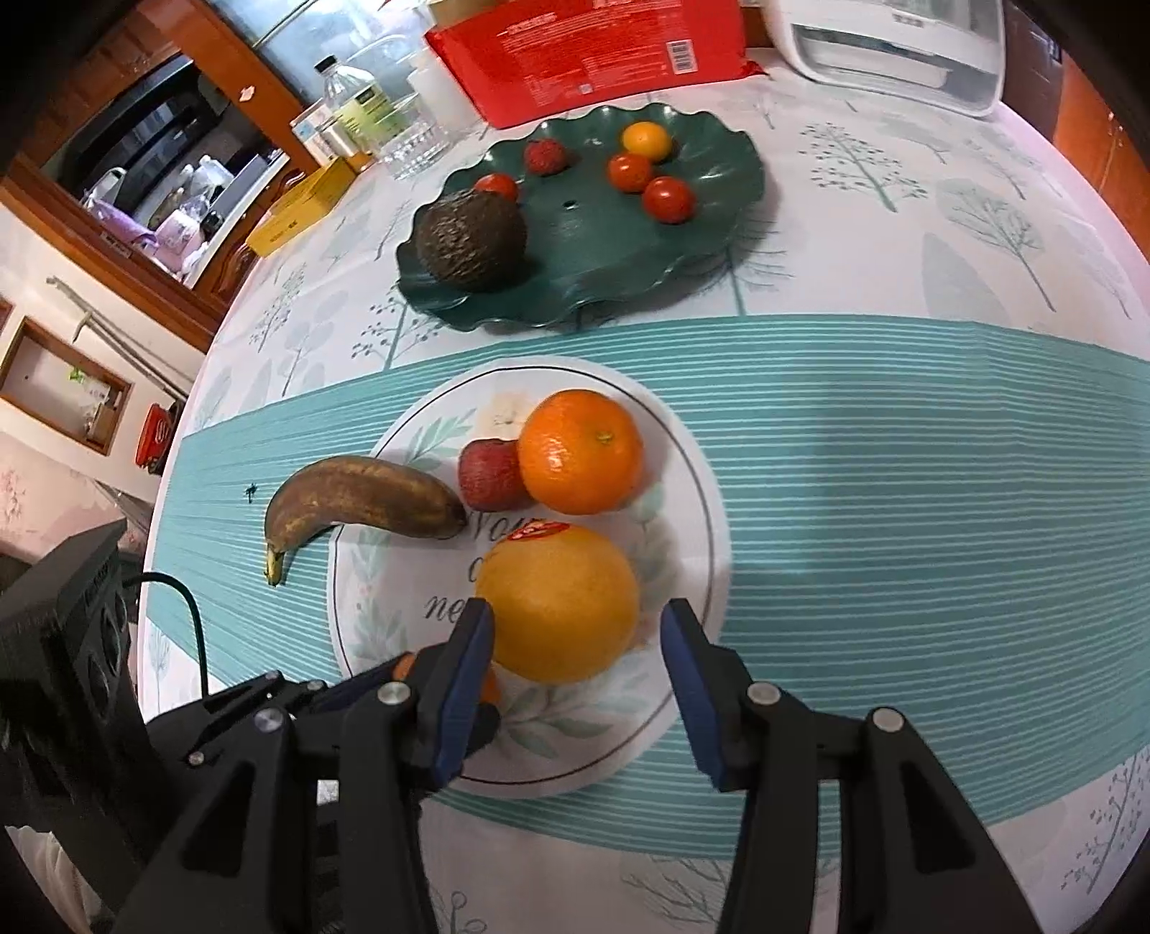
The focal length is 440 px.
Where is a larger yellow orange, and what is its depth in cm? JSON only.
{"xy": [560, 591], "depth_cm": 11.8}
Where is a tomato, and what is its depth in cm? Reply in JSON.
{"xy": [668, 199], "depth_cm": 19.1}
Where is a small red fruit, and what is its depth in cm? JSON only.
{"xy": [545, 156], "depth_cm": 24.8}
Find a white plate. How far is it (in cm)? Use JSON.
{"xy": [397, 595], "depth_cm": 19.6}
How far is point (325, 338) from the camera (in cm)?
29.8
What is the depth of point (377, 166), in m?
0.44
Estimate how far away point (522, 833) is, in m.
0.14
